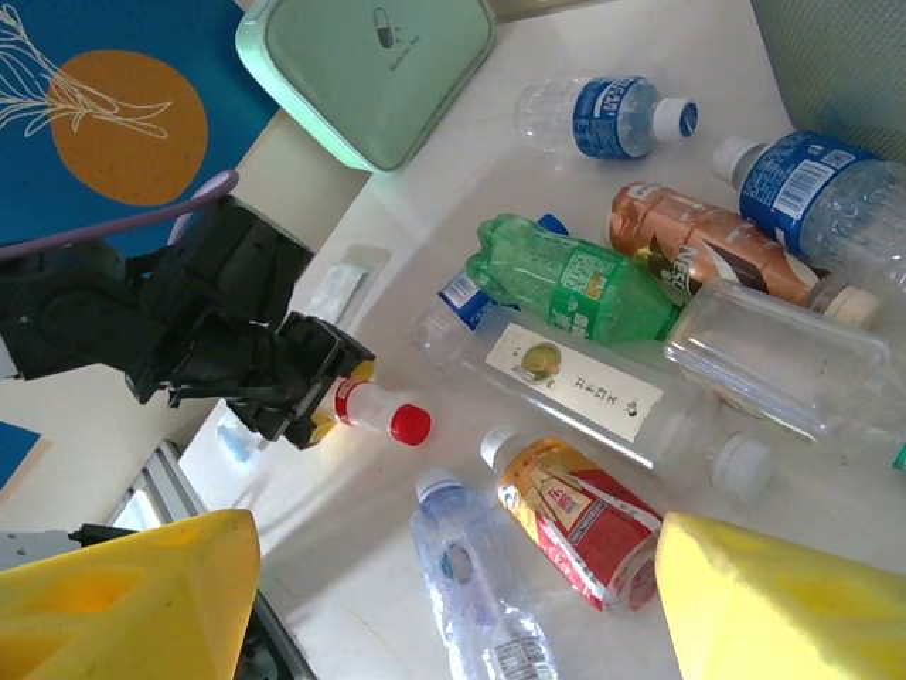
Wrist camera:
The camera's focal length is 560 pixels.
[request] which is further from the gripper's fingertips, the white label @ (615, 400) or the blue label @ (797, 169)? give the object's name.
[reply] blue label
[request] with the gripper stationary, does the red cap @ (411, 425) need to move left to line up with it?
[reply] nope
[request] To put the blue label @ (797, 169) at the red cap @ (411, 425), which way in the frame must it move? Answer with up or down.
[reply] down
[request] Would the fingertips stop short of the red cap @ (411, 425) with the gripper advancing 50 cm?
[reply] nope
